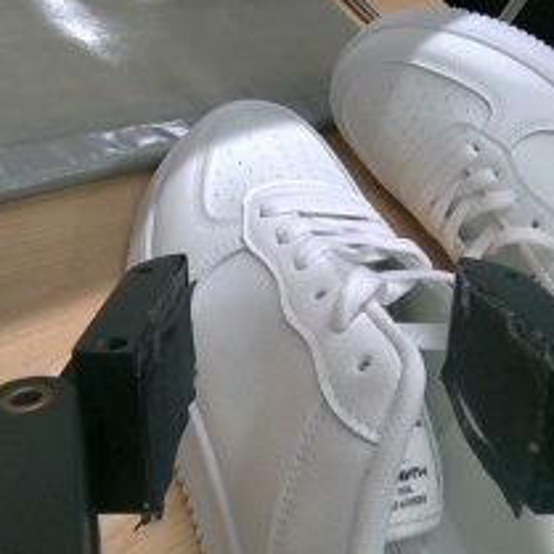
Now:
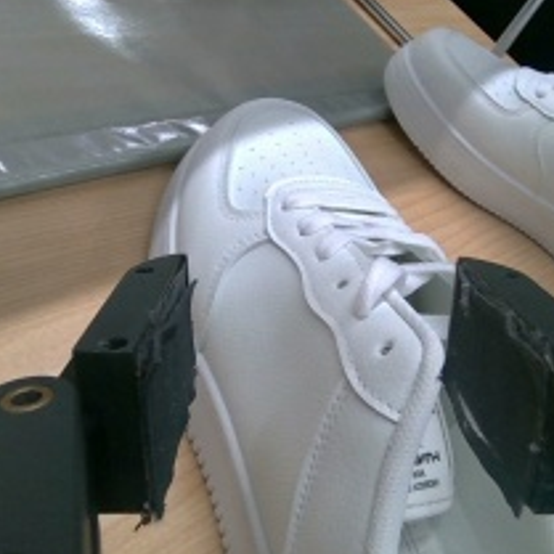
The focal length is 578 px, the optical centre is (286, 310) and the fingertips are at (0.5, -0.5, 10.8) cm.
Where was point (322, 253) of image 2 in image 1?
[299, 261]
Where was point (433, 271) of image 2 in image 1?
[416, 278]
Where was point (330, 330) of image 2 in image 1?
[306, 343]
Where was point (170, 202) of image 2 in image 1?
[147, 210]
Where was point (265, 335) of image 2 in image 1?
[240, 349]
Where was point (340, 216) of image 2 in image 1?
[320, 221]
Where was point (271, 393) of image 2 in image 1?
[248, 411]
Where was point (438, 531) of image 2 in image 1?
[428, 547]
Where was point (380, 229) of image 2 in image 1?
[361, 234]
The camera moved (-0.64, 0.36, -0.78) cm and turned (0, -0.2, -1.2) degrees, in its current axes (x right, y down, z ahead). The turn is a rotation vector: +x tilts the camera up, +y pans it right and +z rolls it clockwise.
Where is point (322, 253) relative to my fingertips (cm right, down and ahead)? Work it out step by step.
In image 1: (299, 261)
Lens distortion: small
Without the rotation = (299, 261) rotated by (0, 0.2, 1.2) degrees = (302, 261)
Disparity in x = 302 − 322 = -20 px
Pixels from centre = 302 − 286 = 16 px
Depth = (focal length × move right − pixels from centre × move ahead) / disparity = (578 × (-0.64) − 16 × (-0.78)) / (-20) = (-369.92 − (-12.48)) / (-20) = -357.44 / (-20) = 17.9 cm
Right of the camera = (x − centre x) × depth / focal length = (322 − 286) × 17.9 / 578 = 1.1 cm
Down from the camera = (y − centre y) × depth / focal length = (253 − 310) × 17.9 / 578 = -1.8 cm
From the fingertips = (right, down, depth) − fingertips = (1.1, -1.8, 17.9) − (0.5, -0.5, 10.8) = (0.6, -1.3, 7.1) cm
Between the fingers? no
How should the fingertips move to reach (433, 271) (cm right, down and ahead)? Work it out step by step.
In image 1: (416, 278)
Lens distortion: small
Without the rotation = (416, 278) rotated by (0, 0.2, 1.2) degrees = (419, 281)
Disparity in x = 419 − 433 = -14 px
Pixels from centre = 419 − 286 = 133 px
Depth = (focal length × move right − pixels from centre × move ahead) / disparity = (578 × (-0.64) − 133 × (-0.78)) / (-14) = (-369.92 − (-103.74)) / (-14) = -266.18 / (-14) = 19.0 cm
Right of the camera = (x − centre x) × depth / focal length = (433 − 286) × 19.0 / 578 = 4.8 cm
Down from the camera = (y − centre y) × depth / focal length = (271 − 310) × 19.0 / 578 = -1.3 cm
From the fingertips = (right, down, depth) − fingertips = (4.8, -1.3, 19.0) − (0.5, -0.5, 10.8) = (4.3, -0.8, 8.2) cm
Between the fingers? no
